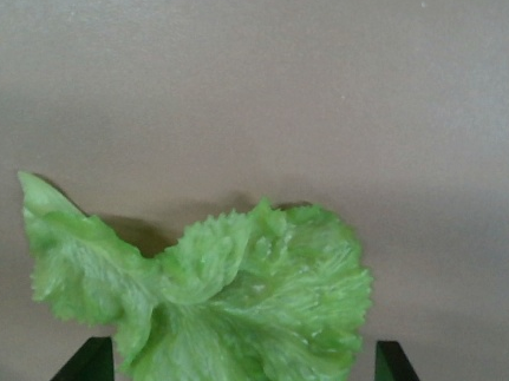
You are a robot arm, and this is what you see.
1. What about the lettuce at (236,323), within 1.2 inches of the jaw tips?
nope
